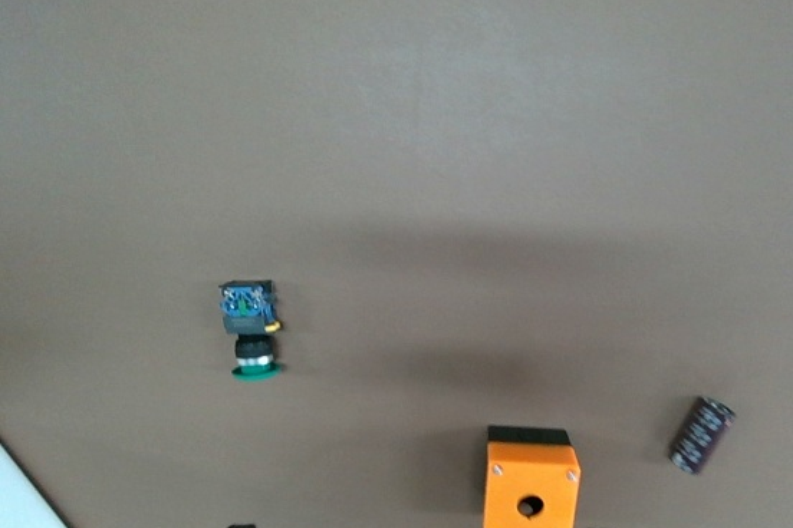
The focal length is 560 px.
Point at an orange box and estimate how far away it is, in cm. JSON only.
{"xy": [535, 471], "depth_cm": 43.7}
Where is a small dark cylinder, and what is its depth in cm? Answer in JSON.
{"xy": [710, 418], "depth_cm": 46.1}
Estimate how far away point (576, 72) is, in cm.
39.8
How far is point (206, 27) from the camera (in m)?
0.392
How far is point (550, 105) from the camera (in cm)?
40.6
